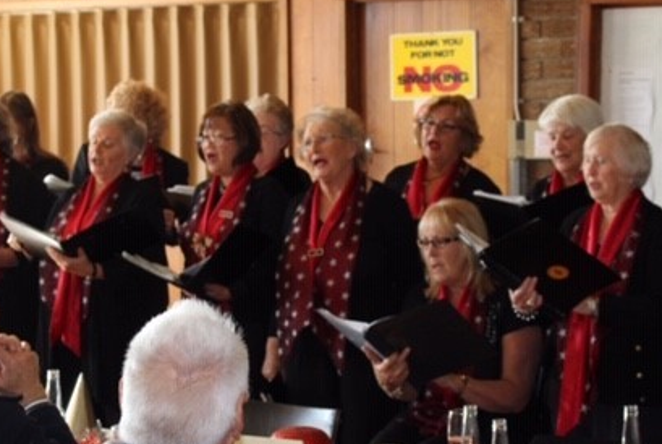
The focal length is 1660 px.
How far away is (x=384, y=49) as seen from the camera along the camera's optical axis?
8.43 metres

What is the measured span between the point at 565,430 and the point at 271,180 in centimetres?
184

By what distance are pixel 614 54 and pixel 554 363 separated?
2.82 metres

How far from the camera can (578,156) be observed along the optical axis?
618cm

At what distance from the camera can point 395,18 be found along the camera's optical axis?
836cm

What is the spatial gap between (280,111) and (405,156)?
149cm

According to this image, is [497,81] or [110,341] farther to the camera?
[497,81]

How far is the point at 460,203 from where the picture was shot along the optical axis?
5.22 meters

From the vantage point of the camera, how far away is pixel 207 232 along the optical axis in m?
6.40

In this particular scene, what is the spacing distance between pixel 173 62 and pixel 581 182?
364cm

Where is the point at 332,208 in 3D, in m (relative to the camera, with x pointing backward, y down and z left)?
(-5.91, -0.05, -0.01)

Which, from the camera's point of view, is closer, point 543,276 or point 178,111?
point 543,276

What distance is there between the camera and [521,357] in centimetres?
501

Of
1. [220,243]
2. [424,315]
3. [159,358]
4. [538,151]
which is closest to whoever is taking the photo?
[159,358]

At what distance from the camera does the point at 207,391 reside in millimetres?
2826

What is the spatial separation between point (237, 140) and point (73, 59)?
3.32 meters

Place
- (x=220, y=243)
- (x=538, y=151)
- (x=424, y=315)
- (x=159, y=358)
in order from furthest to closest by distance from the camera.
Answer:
1. (x=538, y=151)
2. (x=220, y=243)
3. (x=424, y=315)
4. (x=159, y=358)

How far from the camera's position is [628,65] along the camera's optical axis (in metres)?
7.69

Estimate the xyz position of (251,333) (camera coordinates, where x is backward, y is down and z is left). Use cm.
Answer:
(-627, 42, 30)

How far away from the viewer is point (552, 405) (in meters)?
5.21

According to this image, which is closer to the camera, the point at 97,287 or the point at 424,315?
the point at 424,315

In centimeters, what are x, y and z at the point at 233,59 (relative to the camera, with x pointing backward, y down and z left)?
(-893, -88, 52)

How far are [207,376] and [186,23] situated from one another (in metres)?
6.40
